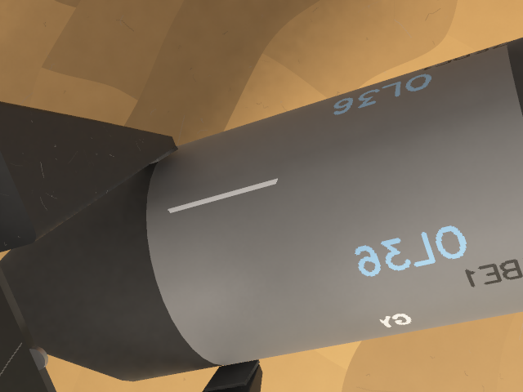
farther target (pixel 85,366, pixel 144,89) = Pixel 144,89.
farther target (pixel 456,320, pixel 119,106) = Pixel 119,106.
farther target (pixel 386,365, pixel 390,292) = Pixel 386,365.
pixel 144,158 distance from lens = 21.1 cm.
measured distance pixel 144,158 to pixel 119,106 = 14.0 cm.
